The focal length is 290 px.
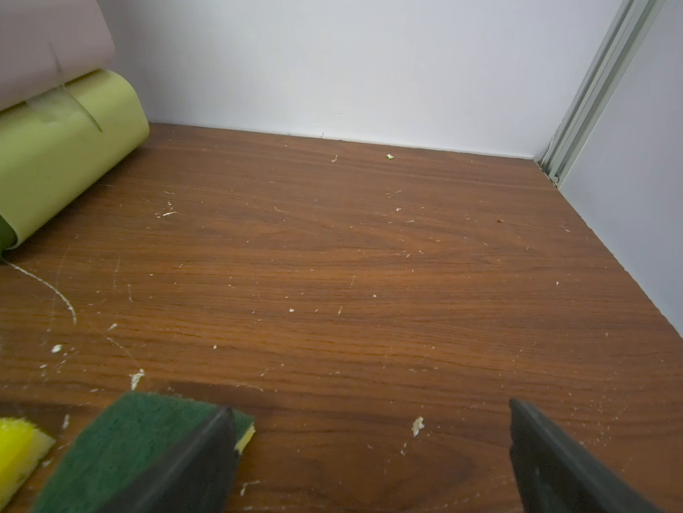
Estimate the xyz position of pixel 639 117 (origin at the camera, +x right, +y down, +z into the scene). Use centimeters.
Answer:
(35.3, -15.3, 31.2)

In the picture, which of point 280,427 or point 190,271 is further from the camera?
point 190,271

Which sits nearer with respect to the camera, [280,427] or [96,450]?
[96,450]

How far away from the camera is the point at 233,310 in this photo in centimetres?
23.0

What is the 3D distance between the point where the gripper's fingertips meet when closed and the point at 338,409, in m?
0.09

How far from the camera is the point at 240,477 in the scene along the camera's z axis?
0.15 metres

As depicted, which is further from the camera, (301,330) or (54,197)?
(54,197)

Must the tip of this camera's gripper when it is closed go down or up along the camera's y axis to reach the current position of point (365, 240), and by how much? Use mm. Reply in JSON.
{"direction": "up", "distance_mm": 66}

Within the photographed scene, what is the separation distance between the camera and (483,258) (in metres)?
0.29

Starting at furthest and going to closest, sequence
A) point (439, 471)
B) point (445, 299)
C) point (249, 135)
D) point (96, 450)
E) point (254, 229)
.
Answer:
point (249, 135) → point (254, 229) → point (445, 299) → point (439, 471) → point (96, 450)

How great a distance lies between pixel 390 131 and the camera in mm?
448

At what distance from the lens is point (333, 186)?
374 mm

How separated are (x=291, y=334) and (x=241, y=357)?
0.119 feet

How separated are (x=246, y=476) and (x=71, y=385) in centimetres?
12.0

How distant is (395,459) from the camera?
0.16 metres

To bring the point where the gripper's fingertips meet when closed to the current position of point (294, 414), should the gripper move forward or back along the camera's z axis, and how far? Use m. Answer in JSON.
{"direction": "forward", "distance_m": 0.081}

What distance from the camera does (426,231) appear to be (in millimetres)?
318

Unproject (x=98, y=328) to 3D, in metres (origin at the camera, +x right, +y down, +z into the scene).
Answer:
(-0.166, 0.046, 0.211)

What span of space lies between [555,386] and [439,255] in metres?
0.14

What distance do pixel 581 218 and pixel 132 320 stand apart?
0.50 m

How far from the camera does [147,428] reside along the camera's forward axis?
14.1cm

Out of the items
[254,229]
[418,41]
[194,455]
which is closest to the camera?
[194,455]

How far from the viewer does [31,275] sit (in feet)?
0.79

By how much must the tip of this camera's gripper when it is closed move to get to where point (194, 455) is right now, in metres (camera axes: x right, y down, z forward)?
(-0.044, -0.005, -0.021)

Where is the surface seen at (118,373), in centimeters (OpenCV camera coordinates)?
(-13.8, 6.8, 18.9)

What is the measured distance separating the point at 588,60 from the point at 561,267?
29.2 centimetres

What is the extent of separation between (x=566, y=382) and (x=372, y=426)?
0.15 m
